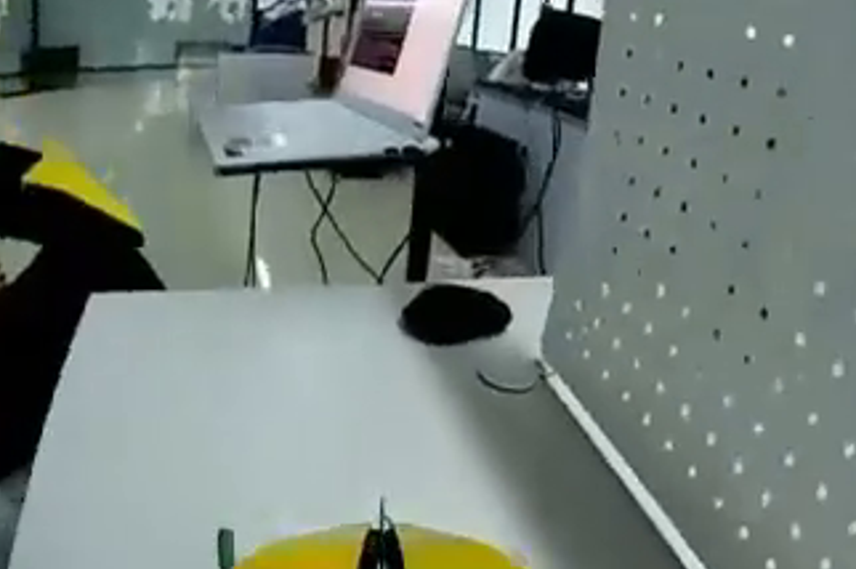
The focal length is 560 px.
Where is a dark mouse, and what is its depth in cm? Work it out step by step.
Pixel: (442, 315)
Endpoints: (402, 315), (509, 315)
Apparent span = 509 − 402 = 107 px
Physical span ≈ 9.7 cm
Depth = focal length × physical span ÷ apparent span = 560 × 9.7 ÷ 107 = 50.8 cm
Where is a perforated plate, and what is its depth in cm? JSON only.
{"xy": [793, 333], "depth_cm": 20.7}
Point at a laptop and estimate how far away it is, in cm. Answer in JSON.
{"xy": [378, 115], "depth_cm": 76.0}
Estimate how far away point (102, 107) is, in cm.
493.0
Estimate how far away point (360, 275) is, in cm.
247.0
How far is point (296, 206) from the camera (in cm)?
318.7
